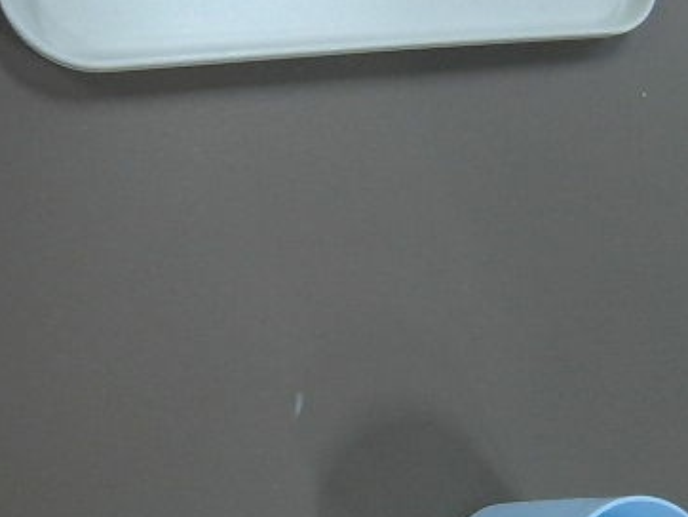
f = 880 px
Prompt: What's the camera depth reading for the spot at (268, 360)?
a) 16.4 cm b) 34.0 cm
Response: b) 34.0 cm

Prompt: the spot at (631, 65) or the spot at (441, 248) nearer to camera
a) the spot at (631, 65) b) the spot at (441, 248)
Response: b) the spot at (441, 248)

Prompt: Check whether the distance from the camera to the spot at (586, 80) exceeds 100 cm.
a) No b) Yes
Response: a) No

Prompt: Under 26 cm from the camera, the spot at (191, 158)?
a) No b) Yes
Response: a) No

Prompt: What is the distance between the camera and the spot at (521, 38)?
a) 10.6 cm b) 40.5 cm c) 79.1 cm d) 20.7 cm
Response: b) 40.5 cm

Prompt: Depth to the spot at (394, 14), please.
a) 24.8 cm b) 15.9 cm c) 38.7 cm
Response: c) 38.7 cm

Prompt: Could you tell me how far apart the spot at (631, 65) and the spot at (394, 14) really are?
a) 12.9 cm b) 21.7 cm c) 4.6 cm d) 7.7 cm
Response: a) 12.9 cm

